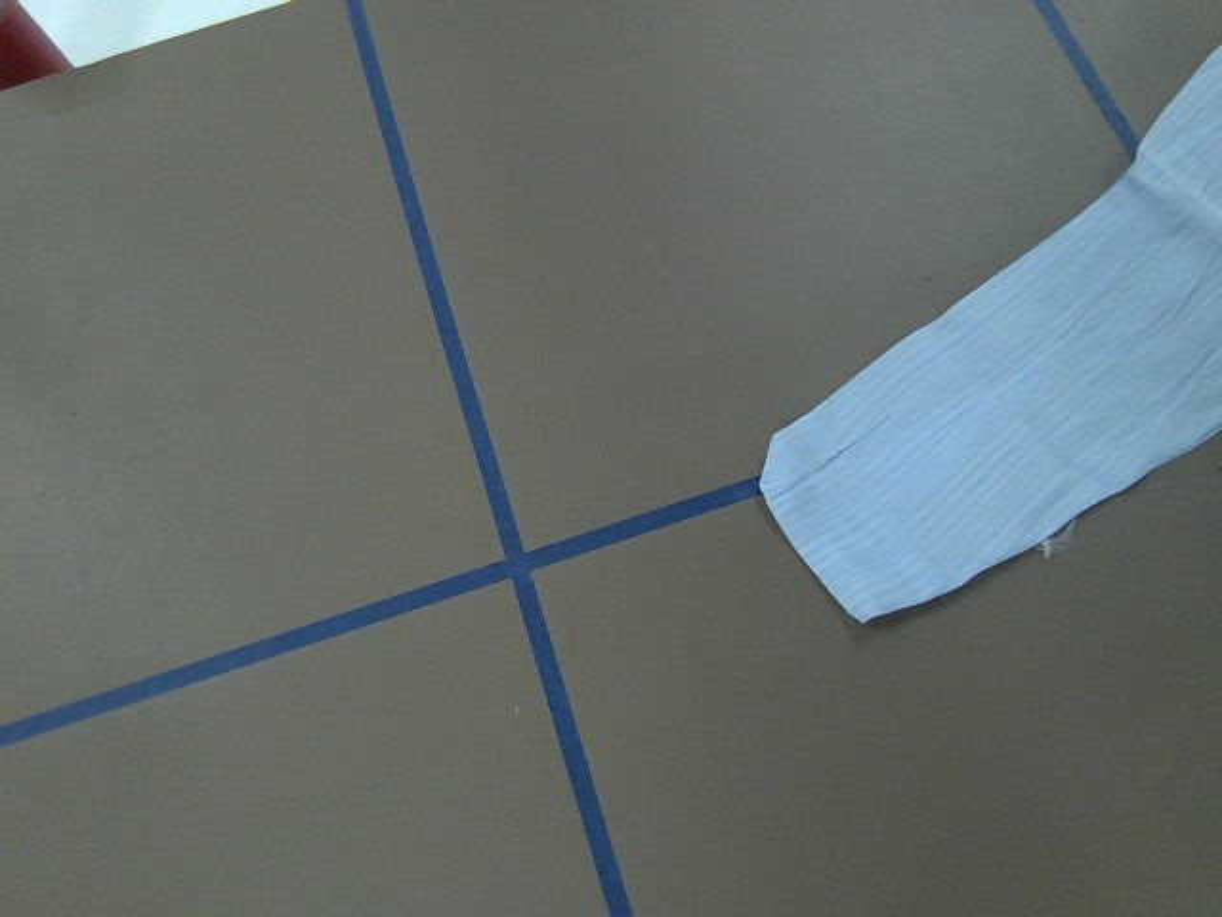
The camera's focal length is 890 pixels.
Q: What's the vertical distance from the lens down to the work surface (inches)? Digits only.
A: 17.3
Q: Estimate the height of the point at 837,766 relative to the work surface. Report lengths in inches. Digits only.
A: 0.0
